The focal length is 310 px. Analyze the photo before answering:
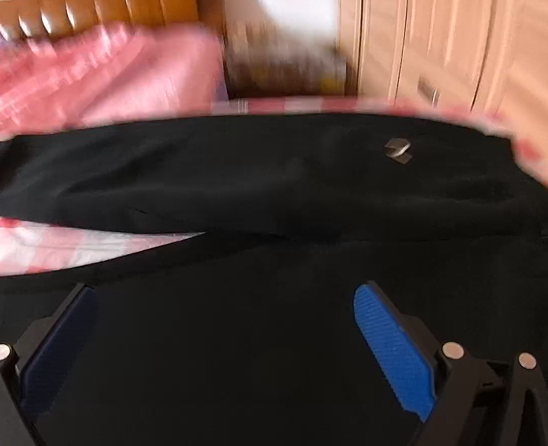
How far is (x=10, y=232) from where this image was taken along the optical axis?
28.8 centimetres

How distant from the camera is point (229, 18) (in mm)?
1399

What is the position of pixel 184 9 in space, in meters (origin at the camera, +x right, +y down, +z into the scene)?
(-0.396, -1.013, 1.192)

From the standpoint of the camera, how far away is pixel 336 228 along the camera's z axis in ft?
0.914

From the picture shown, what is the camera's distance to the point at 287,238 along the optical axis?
0.282 metres

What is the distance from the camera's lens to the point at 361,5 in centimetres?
108.1

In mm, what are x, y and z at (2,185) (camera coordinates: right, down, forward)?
(-423, -51, 353)

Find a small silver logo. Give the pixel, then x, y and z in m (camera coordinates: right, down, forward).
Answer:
(397, 151), at (0.160, -0.087, 0.372)

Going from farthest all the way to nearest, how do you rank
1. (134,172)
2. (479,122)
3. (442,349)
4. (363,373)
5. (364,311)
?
(479,122)
(134,172)
(363,373)
(364,311)
(442,349)

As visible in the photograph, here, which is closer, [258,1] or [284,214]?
[284,214]

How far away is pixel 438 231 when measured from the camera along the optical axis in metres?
0.276

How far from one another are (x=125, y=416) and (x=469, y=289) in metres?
0.301

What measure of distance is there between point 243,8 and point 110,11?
0.702m

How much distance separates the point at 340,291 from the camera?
0.247 meters

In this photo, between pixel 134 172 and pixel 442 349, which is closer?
pixel 442 349

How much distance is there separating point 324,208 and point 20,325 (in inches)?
12.32

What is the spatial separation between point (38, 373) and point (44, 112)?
2.855 feet

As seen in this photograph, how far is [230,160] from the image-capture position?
372 millimetres
